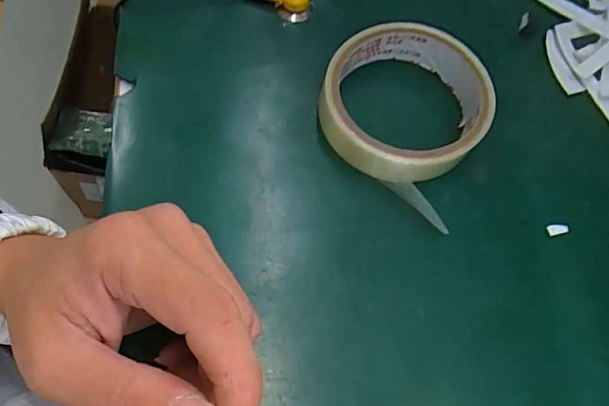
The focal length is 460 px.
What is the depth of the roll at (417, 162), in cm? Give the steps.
Edge pixels: (437, 28), (375, 178)
Actual span ≈ 9.2 cm
Span in pixels = √((437 - 375)² + (178 - 28)²) = 162 px
Distance from the camera = focal length × actual span / span in pixels = 460 × 9.2 / 162 = 26.1 cm
